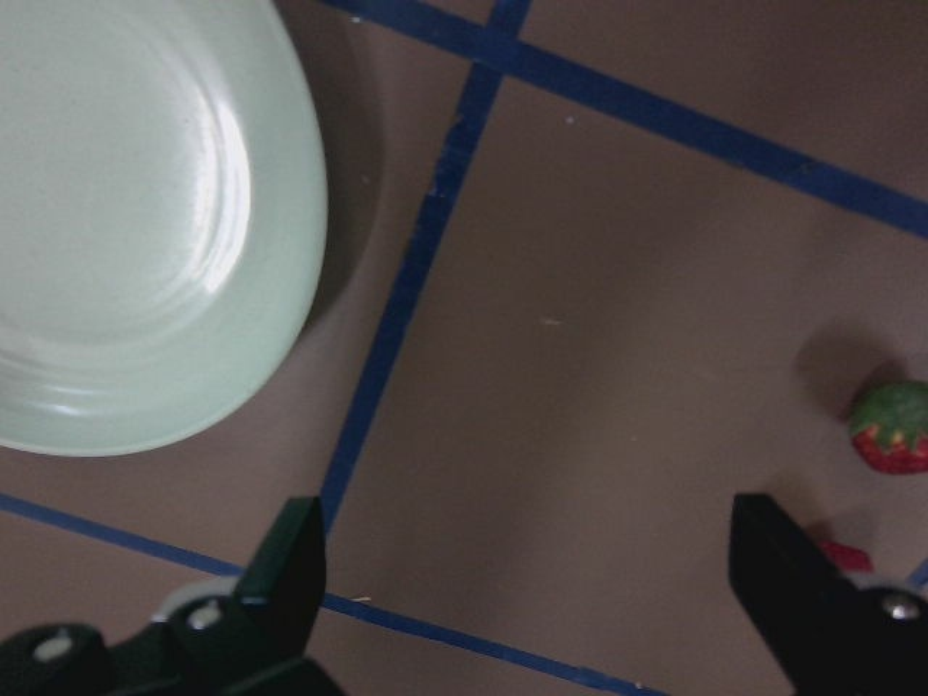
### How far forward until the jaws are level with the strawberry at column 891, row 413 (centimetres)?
6.7 centimetres

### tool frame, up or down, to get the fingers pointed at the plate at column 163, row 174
Up

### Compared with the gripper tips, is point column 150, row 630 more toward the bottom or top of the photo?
Bottom

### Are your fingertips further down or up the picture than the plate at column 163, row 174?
Down

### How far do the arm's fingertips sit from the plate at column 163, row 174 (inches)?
5.9 inches

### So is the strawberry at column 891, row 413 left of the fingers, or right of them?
Right

